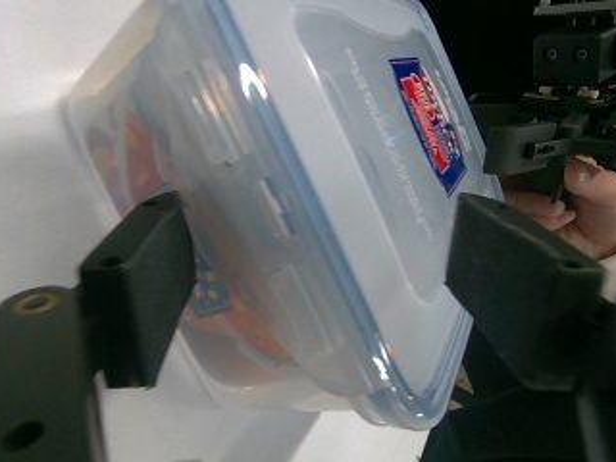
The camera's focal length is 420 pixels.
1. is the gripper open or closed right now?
The gripper is open, with its jaws spread wide apart.
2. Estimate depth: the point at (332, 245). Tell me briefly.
I'd estimate 7.9 centimeters.
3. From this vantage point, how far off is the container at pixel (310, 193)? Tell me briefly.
The camera is 7.8 centimeters from the container at pixel (310, 193).
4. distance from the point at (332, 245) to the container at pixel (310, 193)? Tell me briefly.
Straight line: 1.1 centimeters.
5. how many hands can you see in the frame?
One hand is partly visible, at the right edge.
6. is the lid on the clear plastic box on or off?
The lid is on the box.
